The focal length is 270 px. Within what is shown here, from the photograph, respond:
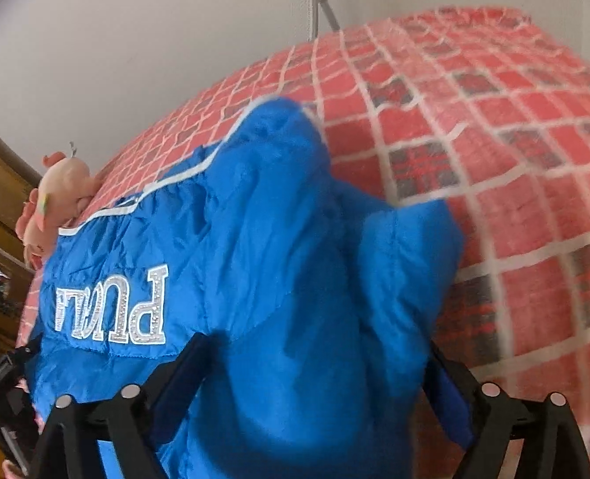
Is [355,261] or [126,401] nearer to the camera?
[126,401]

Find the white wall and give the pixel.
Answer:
[134, 49]

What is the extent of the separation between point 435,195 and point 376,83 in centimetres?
15.5

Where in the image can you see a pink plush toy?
[60,194]

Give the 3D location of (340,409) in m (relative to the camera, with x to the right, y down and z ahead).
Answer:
(0.013, 0.048, 0.065)

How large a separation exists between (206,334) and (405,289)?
85 millimetres

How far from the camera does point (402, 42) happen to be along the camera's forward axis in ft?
0.874

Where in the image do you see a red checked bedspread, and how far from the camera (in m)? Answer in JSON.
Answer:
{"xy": [530, 159], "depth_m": 0.121}

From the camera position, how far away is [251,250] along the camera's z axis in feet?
0.350

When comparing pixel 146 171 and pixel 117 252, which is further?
pixel 146 171

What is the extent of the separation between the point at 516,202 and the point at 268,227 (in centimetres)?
13.7

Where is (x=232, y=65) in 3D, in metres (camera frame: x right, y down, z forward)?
(-0.218, -0.596, 0.765)

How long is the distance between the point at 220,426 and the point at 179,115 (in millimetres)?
543

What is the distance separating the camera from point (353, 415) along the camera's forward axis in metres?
0.065

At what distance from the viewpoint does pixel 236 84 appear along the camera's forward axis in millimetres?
409

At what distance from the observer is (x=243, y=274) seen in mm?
107

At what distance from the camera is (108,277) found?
7.18 inches

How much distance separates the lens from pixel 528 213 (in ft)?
0.356

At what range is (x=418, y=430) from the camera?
0.287 ft
